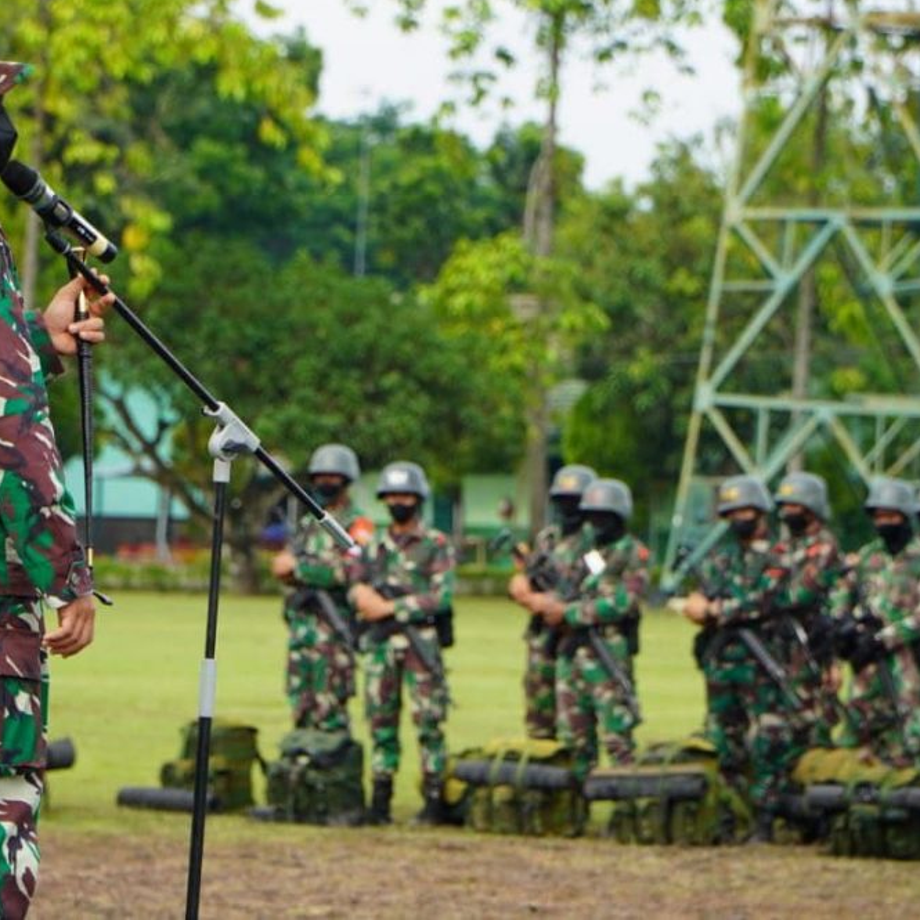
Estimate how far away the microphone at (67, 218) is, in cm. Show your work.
Opposite edges: (7, 164), (112, 262)
Physical span across the view ≈ 36.3 cm
Apparent span = sqrt((112 - 7)^2 + (262 - 164)^2) = 144 px
Focal length ≈ 2660 px
Depth = focal length * physical span / apparent span = 2660 * 36.3 / 144 = 670.5 cm
